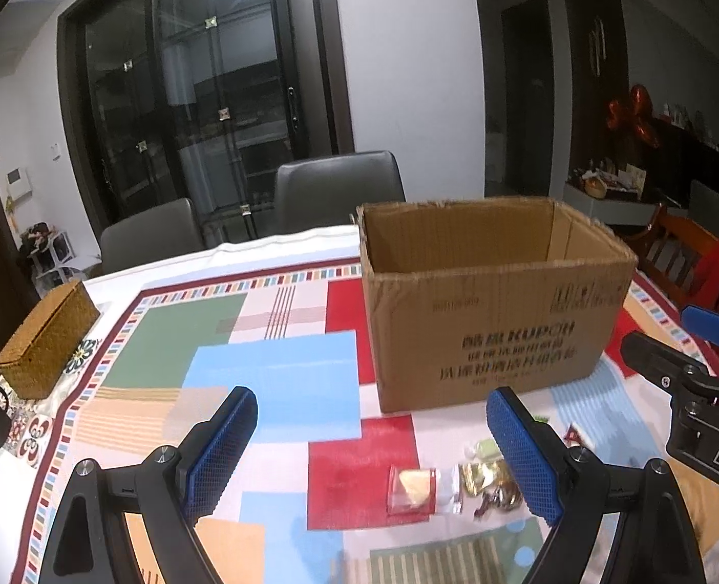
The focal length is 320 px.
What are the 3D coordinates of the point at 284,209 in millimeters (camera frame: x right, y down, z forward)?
(-219, -242, 884)

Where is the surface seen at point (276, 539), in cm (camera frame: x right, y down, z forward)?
(-6.7, 19.1, 18.3)

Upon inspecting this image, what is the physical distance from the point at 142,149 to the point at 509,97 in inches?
131.23

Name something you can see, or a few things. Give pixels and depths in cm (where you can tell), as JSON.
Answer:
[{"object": "open cardboard box", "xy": [488, 315], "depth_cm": 20.5}, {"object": "yellow pastry", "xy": [417, 489], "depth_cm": 20.4}, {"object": "woven lidded basket", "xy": [48, 340]}]

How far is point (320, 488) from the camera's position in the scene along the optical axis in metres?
0.221

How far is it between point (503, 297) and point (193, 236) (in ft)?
2.544

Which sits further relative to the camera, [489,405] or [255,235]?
[255,235]

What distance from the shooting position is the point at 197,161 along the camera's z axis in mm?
1319

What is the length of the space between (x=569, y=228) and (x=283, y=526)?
394mm

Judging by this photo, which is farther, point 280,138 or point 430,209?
point 280,138

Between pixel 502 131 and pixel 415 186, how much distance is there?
2459 millimetres

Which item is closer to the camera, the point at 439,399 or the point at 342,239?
the point at 439,399

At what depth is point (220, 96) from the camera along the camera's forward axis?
1.146 metres

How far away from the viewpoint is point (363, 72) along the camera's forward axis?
1.047 metres

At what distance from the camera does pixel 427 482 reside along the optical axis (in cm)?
20.7

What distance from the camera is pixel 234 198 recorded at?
1.455m

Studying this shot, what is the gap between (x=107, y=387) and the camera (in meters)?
0.332

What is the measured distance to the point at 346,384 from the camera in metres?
0.312
